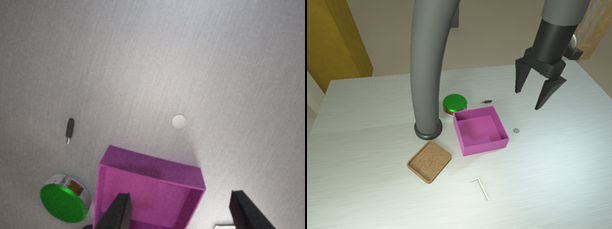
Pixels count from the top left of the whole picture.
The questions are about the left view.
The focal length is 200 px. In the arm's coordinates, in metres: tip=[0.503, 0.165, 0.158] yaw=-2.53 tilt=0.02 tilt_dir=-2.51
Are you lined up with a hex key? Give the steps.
Hex key: at (221, 226)
Going straight down, the gripper lands at: (174, 125)
Gap right in the picture ≈ 0.083 m
Gap up in the picture ≈ -0.196 m
Picture right, in the arm's axes = (cos(yaw), sin(yaw)) = (cos(-2.53), sin(-2.53)) = (-0.819, -0.574)
Picture up, in the arm's axes = (-sin(yaw), cos(yaw)) = (0.574, -0.819)
Move = gap right · picture right + gap up · picture up = 0.083 · (-0.819, -0.574) + (-0.196) · (0.574, -0.819) = (-0.180, 0.113) m
Target = tip + move = (0.503, 0.165) + (-0.180, 0.113) = (0.323, 0.278) m
Length of the move = √((-0.180)² + 0.113²) = 0.213 m
Lined up (within 0.02 m)? 0.213 ≥ 0.02, so no
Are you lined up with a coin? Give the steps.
Coin: at (178, 121)
Going straight down, the gripper lands at: (174, 125)
Gap right in the picture ≈ 0.006 m
Gap up in the picture ≈ 0.005 m
Picture right, in the arm's axes = (cos(yaw), sin(yaw)) = (cos(-2.53), sin(-2.53)) = (-0.819, -0.574)
Picture up, in the arm's axes = (-sin(yaw), cos(yaw)) = (0.574, -0.819)
Move = gap right · picture right + gap up · picture up = 0.006 · (-0.819, -0.574) + 0.005 · (0.574, -0.819) = (-0.002, -0.008) m
Target = tip + move = (0.503, 0.165) + (-0.002, -0.008) = (0.501, 0.157) m
Length of the move = √((-0.002)² + (-0.008)²) = 0.008 m
Lined up (within 0.02 m)? 0.008 < 0.02, so yes
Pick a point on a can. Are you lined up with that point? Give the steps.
Can: at (66, 198)
Going straight down, the gripper lands at: (174, 125)
Gap right in the picture ≈ -0.165 m
Gap up in the picture ≈ -0.103 m
Picture right, in the arm's axes = (cos(yaw), sin(yaw)) = (cos(-2.53), sin(-2.53)) = (-0.819, -0.574)
Picture up, in the arm's axes = (-sin(yaw), cos(yaw)) = (0.574, -0.819)
Move = gap right · picture right + gap up · picture up = -0.165 · (-0.819, -0.574) + (-0.103) · (0.574, -0.819) = (0.076, 0.179) m
Target = tip + move = (0.503, 0.165) + (0.076, 0.179) = (0.579, 0.344) m
Length of the move = √(0.076² + 0.179²) = 0.194 m
Lined up (within 0.02 m)? 0.194 ≥ 0.02, so no
